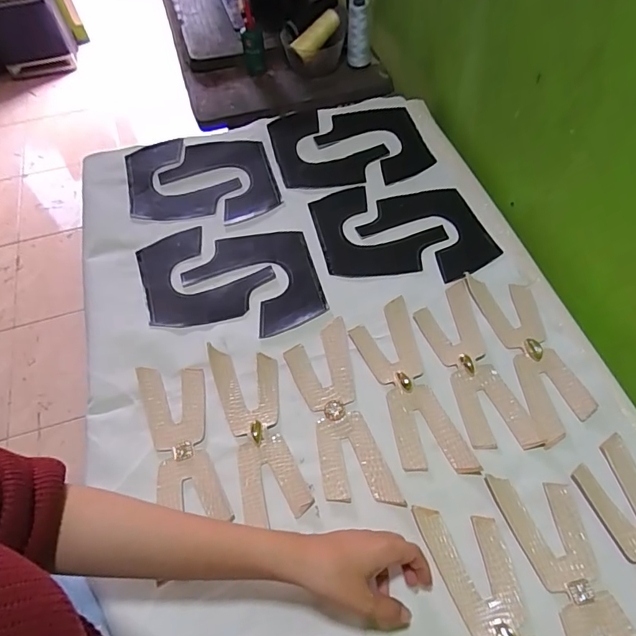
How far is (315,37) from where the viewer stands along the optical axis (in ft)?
2.95

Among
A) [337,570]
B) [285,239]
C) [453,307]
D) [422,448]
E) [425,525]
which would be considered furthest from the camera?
[285,239]

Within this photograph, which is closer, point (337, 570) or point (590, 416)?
point (337, 570)

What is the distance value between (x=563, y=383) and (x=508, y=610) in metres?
0.25

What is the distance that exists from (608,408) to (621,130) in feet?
0.99

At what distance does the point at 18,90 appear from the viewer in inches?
88.74

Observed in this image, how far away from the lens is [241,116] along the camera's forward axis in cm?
86.1

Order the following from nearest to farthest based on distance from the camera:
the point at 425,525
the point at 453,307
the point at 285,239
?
the point at 425,525 → the point at 453,307 → the point at 285,239

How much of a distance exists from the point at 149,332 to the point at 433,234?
16.53 inches

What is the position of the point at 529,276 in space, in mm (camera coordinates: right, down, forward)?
(289, -56, 611)

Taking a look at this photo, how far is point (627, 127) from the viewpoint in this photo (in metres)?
0.48

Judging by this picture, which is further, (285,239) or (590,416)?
(285,239)

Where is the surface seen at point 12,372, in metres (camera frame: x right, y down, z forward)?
(-0.919, 0.167, 1.405)

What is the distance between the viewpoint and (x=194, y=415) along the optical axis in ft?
1.76

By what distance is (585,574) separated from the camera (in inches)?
16.12

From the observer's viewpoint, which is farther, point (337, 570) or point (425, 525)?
point (425, 525)

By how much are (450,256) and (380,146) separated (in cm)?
25.9

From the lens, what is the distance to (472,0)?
2.308 ft

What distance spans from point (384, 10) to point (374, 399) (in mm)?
905

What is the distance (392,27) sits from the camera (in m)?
0.98

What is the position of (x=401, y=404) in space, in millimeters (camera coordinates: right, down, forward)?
(97, 101, 520)

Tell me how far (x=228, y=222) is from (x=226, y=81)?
405 mm

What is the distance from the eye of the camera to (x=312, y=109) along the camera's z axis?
0.83 meters
